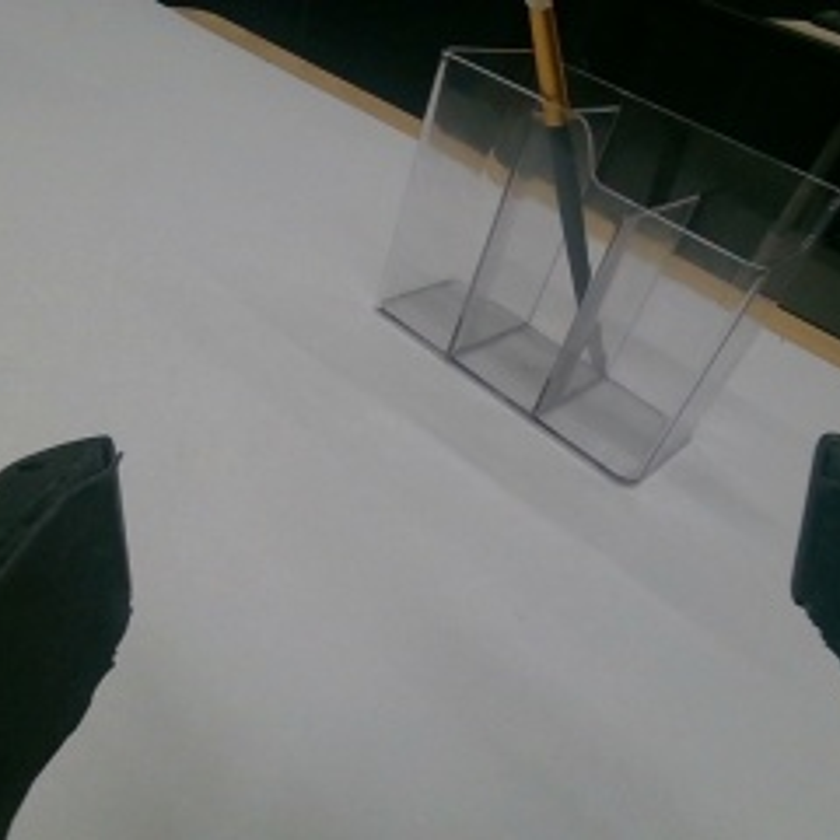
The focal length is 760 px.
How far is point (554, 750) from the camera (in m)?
0.18
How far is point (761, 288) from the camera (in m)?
0.21
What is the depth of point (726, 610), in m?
0.23
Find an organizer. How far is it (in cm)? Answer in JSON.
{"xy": [607, 344], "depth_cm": 24.5}
